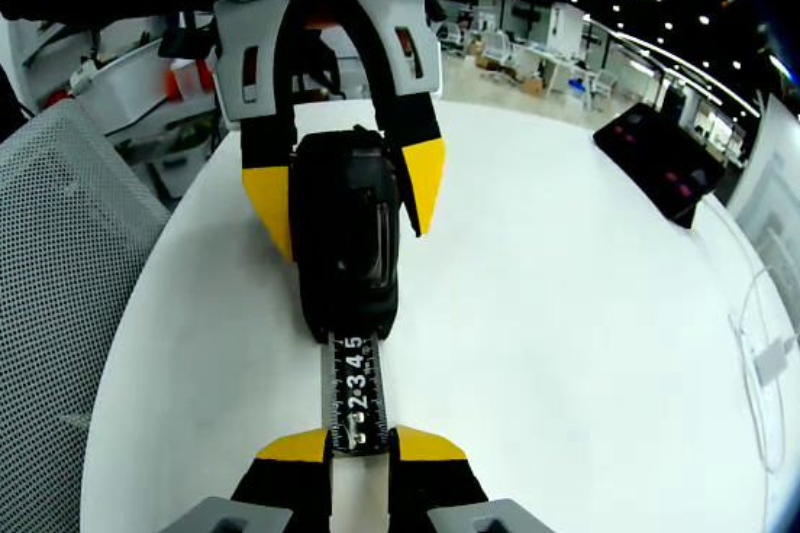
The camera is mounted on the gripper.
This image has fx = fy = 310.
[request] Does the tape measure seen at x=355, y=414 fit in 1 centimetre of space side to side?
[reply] No
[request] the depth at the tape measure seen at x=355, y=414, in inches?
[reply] 4.7 inches
